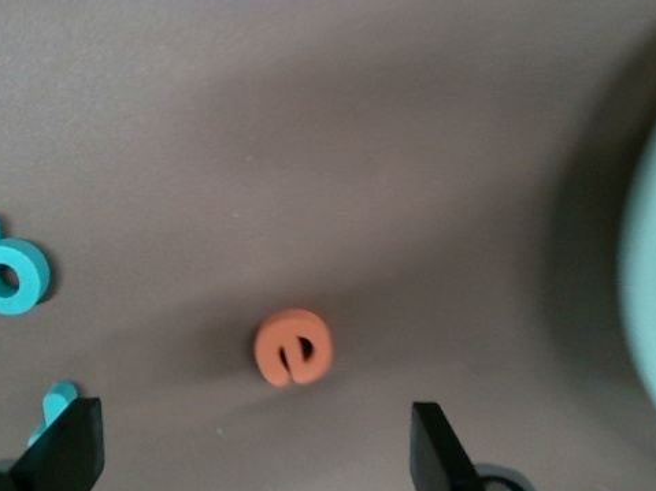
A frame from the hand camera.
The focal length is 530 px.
What distance separates the surface at (355,203) from the camera?
=> about 17.2 cm
i need the depth for the surface at (70,482)
=> about 12.6 cm
Judging from the image, how far is the surface at (619,445) from the surface at (70,482)?
=> about 19.1 cm
What's the range from the camera to the surface at (586,379)?
=> about 19.8 cm
I'd like to know how much farther the surface at (619,445) is than the surface at (241,137) from where the camera is.
=> about 4.6 cm
Need to know if the surface at (6,177) is further from the camera than the surface at (566,348).
=> no
How far apart are the surface at (241,137) and the surface at (355,203) in real space, point to point?
=> about 4.2 cm
